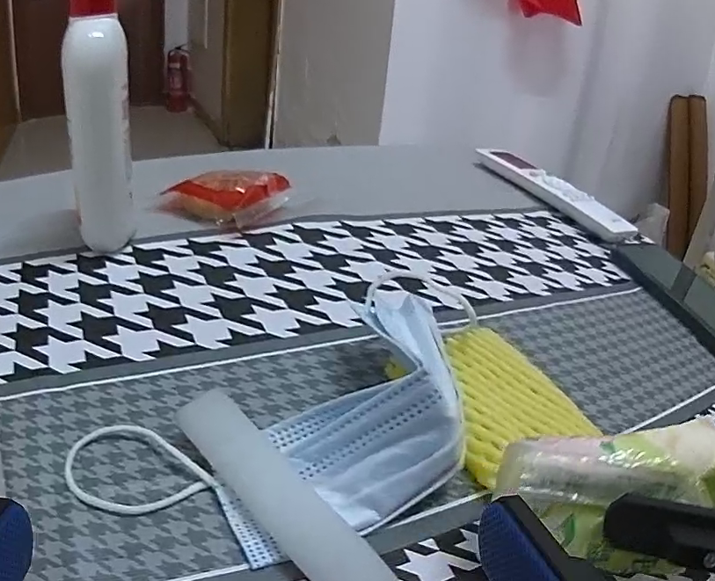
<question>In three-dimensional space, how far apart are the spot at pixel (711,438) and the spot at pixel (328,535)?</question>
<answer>133 millimetres</answer>
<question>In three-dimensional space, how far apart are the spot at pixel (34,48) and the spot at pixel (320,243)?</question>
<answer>3620 millimetres</answer>
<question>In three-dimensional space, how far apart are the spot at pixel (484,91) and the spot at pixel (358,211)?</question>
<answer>1238 millimetres</answer>
